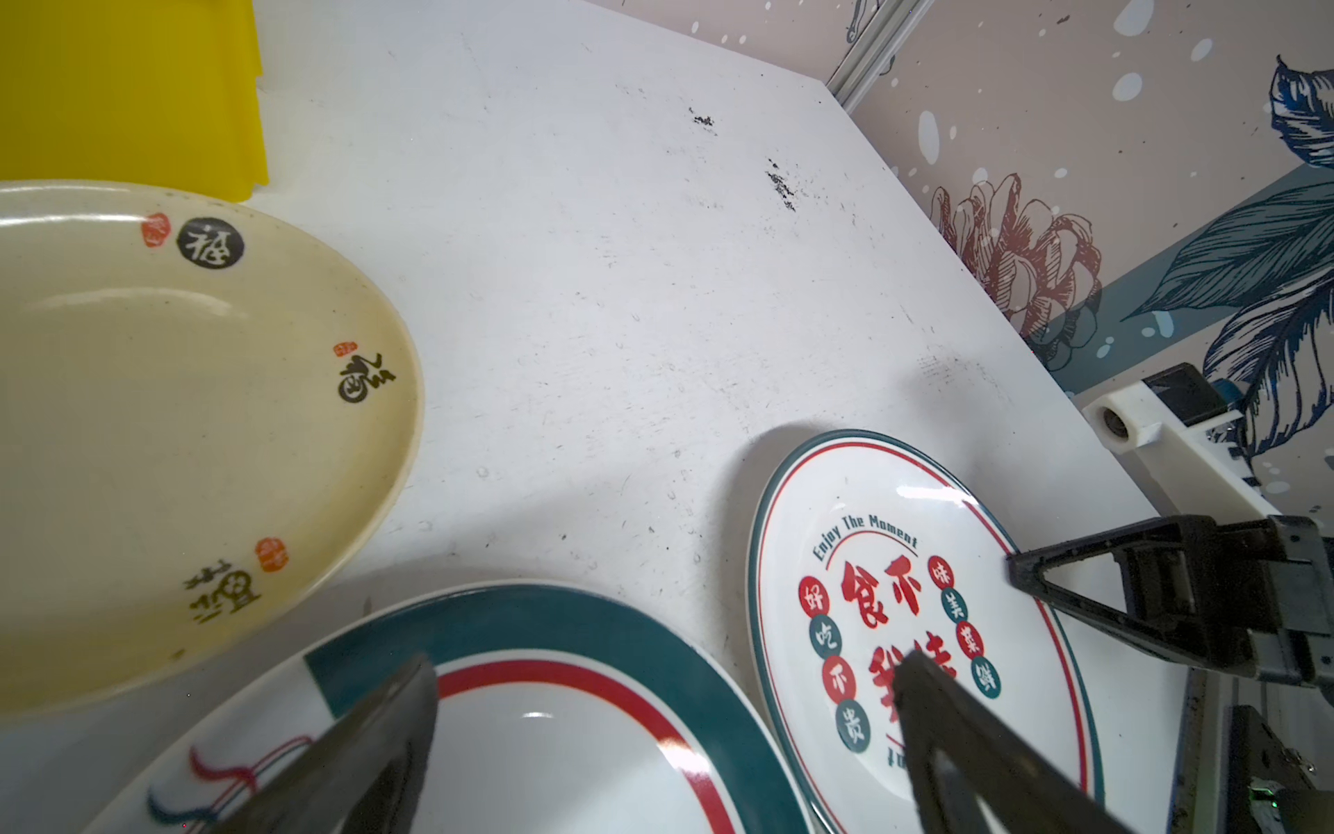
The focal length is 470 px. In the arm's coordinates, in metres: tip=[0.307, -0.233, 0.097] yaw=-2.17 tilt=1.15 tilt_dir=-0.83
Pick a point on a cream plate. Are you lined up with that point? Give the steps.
Cream plate: pixel (210, 383)
Spot straight below the gripper: (548, 715)
Error right in the picture: about -0.125 m
Error up in the picture: about 0.084 m
Picture right, in the arm's axes = (cos(yaw), sin(yaw)) = (cos(-2.17), sin(-2.17)) = (-0.564, -0.826)
Picture up, in the arm's axes = (-sin(yaw), cos(yaw)) = (0.826, -0.564)
Move = error right * picture right + error up * picture up = -0.125 * (-0.564, -0.826) + 0.084 * (0.826, -0.564) = (0.140, 0.056) m
Goal = tip + move = (0.307, -0.233) + (0.140, 0.056) = (0.447, -0.177) m
Distance to move = sqrt(0.140^2 + 0.056^2) = 0.151 m
Lined up (within 0.02 m)? 0.151 >= 0.02, so no
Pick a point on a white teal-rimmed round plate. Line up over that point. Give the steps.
White teal-rimmed round plate: pixel (877, 545)
Spot straight below the gripper: (548, 715)
Error right in the picture: about 0.173 m
Error up in the picture: about 0.078 m
Picture right, in the arm's axes = (cos(yaw), sin(yaw)) = (cos(-2.17), sin(-2.17)) = (-0.564, -0.826)
Picture up, in the arm's axes = (-sin(yaw), cos(yaw)) = (0.826, -0.564)
Move = error right * picture right + error up * picture up = 0.173 * (-0.564, -0.826) + 0.078 * (0.826, -0.564) = (-0.033, -0.187) m
Goal = tip + move = (0.307, -0.233) + (-0.033, -0.187) = (0.274, -0.420) m
Distance to move = sqrt((-0.033)^2 + (-0.187)^2) = 0.190 m
Lined up before the move (within 0.02 m)? 0.190 >= 0.02, so no
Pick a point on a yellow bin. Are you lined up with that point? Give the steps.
Yellow bin: pixel (127, 82)
Spot straight below the gripper: (548, 715)
Error right in the picture: about -0.167 m
Error up in the picture: about 0.151 m
Picture right, in the arm's axes = (cos(yaw), sin(yaw)) = (cos(-2.17), sin(-2.17)) = (-0.564, -0.826)
Picture up, in the arm's axes = (-sin(yaw), cos(yaw)) = (0.826, -0.564)
Move = error right * picture right + error up * picture up = -0.167 * (-0.564, -0.826) + 0.151 * (0.826, -0.564) = (0.219, 0.053) m
Goal = tip + move = (0.307, -0.233) + (0.219, 0.053) = (0.526, -0.180) m
Distance to move = sqrt(0.219^2 + 0.053^2) = 0.225 m
Lined up (within 0.02 m)? 0.225 >= 0.02, so no
